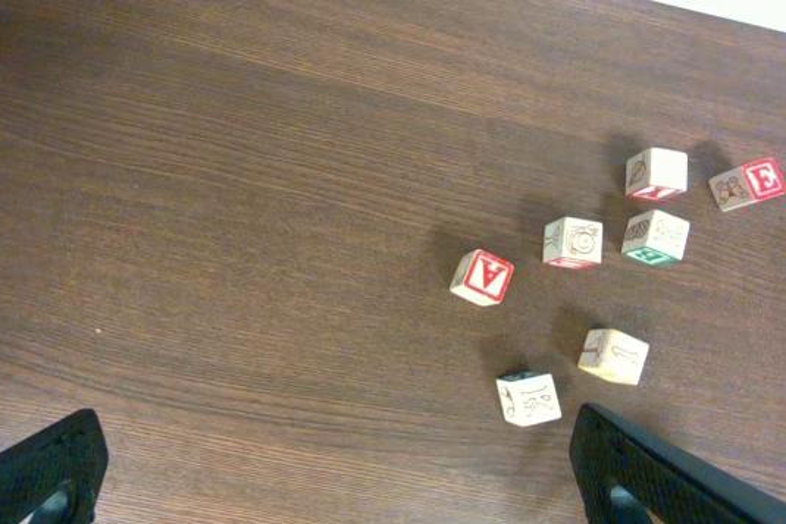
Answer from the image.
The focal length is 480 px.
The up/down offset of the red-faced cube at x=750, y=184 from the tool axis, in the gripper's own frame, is 0.033 m down.
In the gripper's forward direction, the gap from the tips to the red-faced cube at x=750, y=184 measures 0.290 m.
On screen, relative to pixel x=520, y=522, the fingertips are higher.
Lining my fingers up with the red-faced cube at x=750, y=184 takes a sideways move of 0.319 m right.
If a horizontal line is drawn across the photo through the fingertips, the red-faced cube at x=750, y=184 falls above it.
